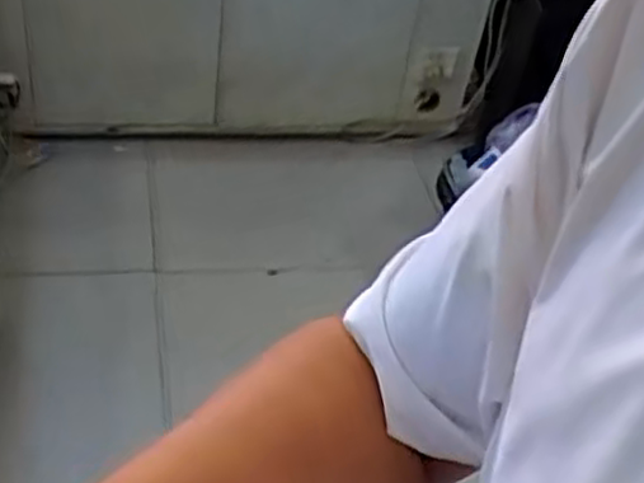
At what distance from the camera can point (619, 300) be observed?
24.5 centimetres

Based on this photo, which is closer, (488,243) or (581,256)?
(581,256)

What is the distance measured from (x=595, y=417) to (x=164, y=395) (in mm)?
1621

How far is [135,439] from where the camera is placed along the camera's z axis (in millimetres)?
1777

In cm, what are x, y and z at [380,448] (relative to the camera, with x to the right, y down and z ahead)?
(2.4, 8.9, 37.7)

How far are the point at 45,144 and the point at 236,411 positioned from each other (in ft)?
4.82

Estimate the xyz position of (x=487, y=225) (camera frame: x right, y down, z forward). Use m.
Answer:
(0.056, -0.005, 0.321)

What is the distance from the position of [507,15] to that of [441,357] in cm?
160.9

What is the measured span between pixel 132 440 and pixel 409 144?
0.88 metres

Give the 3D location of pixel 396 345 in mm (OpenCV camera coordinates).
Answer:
(30, 44, 373)

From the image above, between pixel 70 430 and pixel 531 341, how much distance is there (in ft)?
5.07

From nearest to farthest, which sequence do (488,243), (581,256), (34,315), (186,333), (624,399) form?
(624,399) → (581,256) → (488,243) → (34,315) → (186,333)

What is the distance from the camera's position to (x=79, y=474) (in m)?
1.71

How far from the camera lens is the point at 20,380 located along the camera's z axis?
5.115 feet

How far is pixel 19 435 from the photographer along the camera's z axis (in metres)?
1.60

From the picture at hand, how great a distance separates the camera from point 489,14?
6.147 ft

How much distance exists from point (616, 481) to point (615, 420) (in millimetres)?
15

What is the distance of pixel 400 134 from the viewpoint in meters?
1.93

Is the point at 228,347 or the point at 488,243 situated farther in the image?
the point at 228,347

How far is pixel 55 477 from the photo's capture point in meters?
1.68

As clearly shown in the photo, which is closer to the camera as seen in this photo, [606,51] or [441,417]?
[606,51]

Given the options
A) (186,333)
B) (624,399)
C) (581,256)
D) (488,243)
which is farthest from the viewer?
(186,333)

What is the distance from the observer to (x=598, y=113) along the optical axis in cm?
27.6
